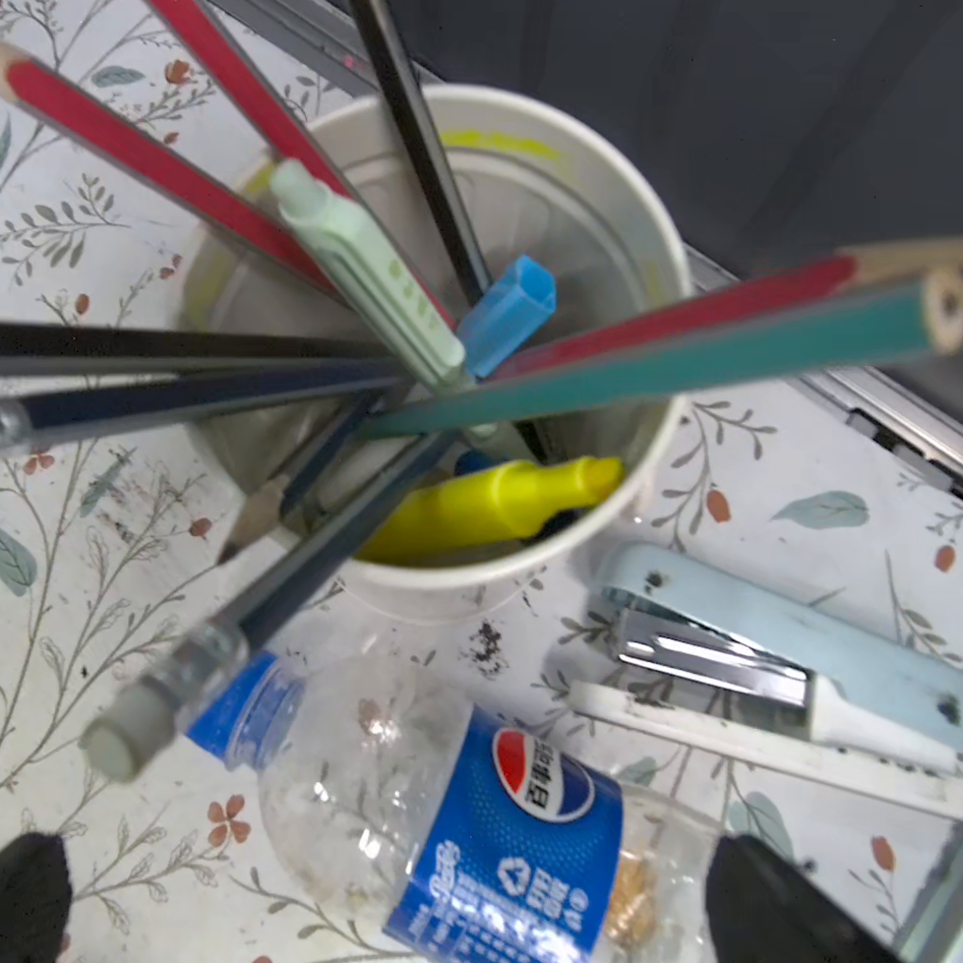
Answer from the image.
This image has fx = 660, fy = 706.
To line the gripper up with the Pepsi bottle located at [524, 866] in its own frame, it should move 3.2 centimeters to the right and 4.8 centimeters down.
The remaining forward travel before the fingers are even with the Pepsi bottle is 3.5 centimeters.
